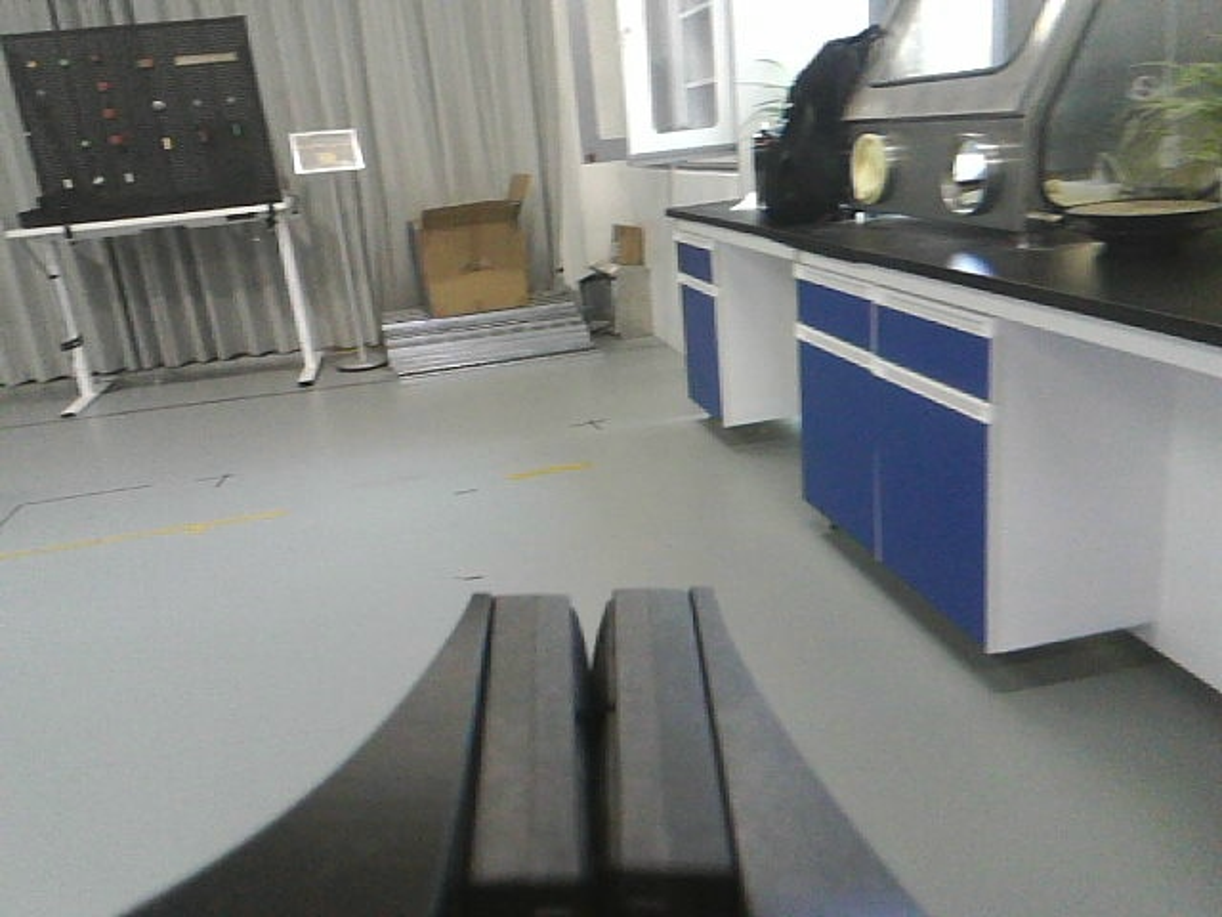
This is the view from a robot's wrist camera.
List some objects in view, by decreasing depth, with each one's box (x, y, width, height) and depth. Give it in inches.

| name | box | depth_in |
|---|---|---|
| cardboard box | [613, 224, 30, 42] | 185.3 |
| black pegboard | [2, 17, 279, 208] | 158.2 |
| blue white cabinet | [674, 233, 124, 193] | 113.0 |
| black backpack | [762, 27, 120, 197] | 89.2 |
| blue white cabinet | [796, 267, 197, 377] | 72.6 |
| green potted plant | [1113, 61, 109, 136] | 61.2 |

